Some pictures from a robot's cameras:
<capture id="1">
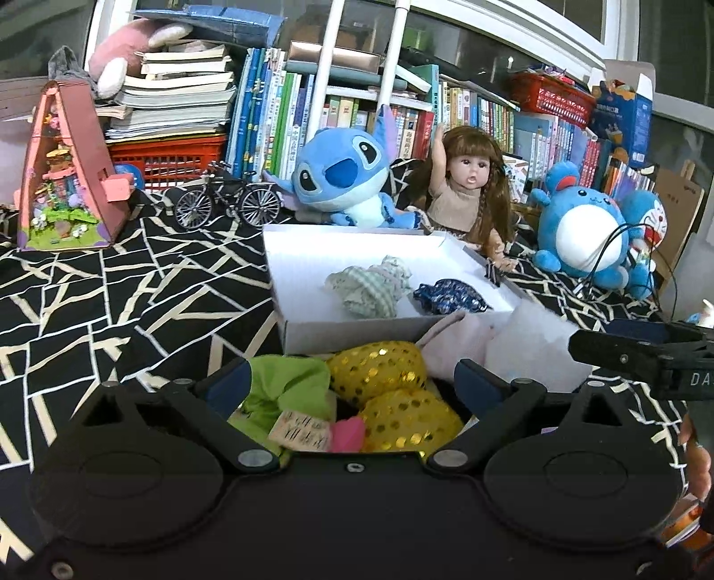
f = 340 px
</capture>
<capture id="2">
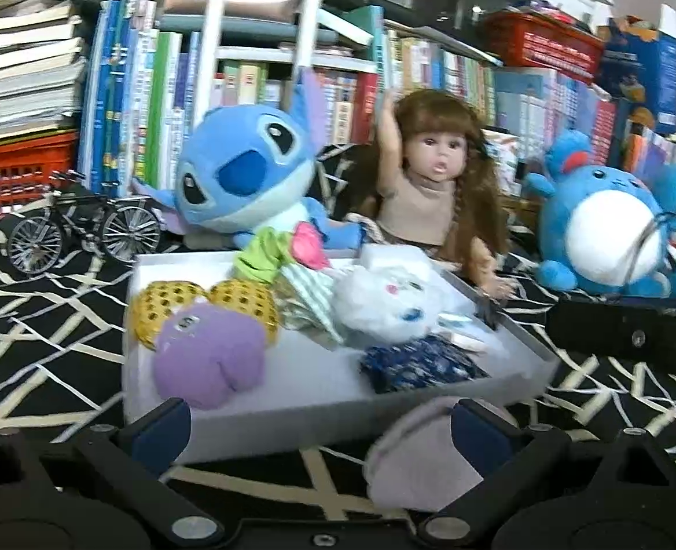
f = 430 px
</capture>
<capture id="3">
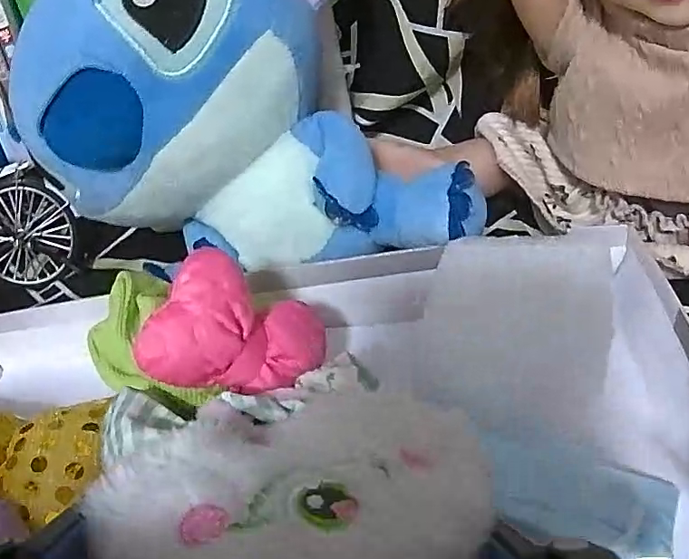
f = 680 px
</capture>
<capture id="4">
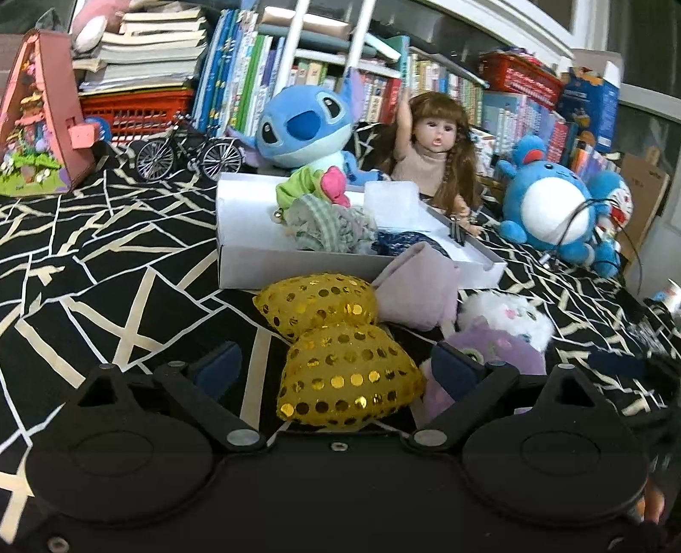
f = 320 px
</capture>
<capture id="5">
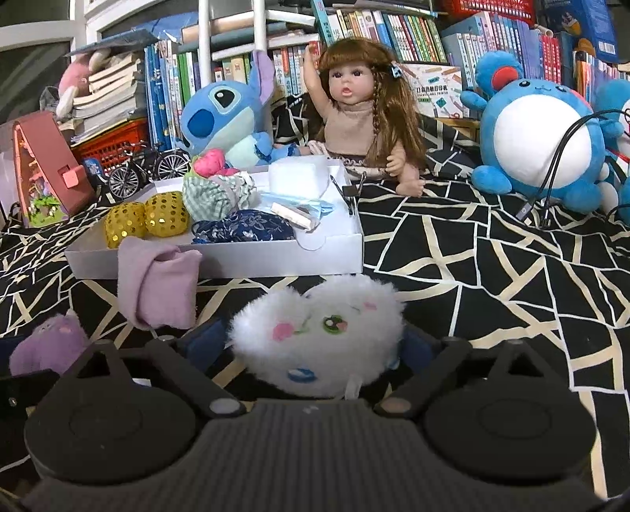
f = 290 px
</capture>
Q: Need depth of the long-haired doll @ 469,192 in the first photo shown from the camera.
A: 52.9 centimeters from the camera.
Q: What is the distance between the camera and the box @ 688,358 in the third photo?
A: It's about 20.3 centimeters away.
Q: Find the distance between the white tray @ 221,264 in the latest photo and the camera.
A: 22.7 centimeters from the camera.
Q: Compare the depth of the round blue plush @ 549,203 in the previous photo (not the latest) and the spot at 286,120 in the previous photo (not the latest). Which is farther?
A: It's the round blue plush @ 549,203 in the previous photo (not the latest).
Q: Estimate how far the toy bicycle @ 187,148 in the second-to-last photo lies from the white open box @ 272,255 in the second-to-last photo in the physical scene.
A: roughly 33.7 centimeters
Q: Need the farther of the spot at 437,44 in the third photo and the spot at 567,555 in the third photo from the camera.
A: The spot at 437,44 in the third photo.
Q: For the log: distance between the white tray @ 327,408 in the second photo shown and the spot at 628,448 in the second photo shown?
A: Roughly 17.1 centimeters in a straight line.
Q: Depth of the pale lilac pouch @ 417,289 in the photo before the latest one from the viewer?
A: I'd estimate 21.7 centimeters.
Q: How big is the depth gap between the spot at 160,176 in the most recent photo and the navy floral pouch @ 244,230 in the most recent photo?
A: Approximately 25.8 centimeters.
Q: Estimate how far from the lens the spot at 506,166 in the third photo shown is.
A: Close to 29.9 centimeters.
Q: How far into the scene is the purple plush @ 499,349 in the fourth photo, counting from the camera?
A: 16.7 centimeters or so.
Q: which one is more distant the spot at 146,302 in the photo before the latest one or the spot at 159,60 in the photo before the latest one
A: It would be the spot at 159,60 in the photo before the latest one.
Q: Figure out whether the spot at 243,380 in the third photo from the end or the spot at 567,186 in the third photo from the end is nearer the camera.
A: The spot at 243,380 in the third photo from the end, by the look of it.
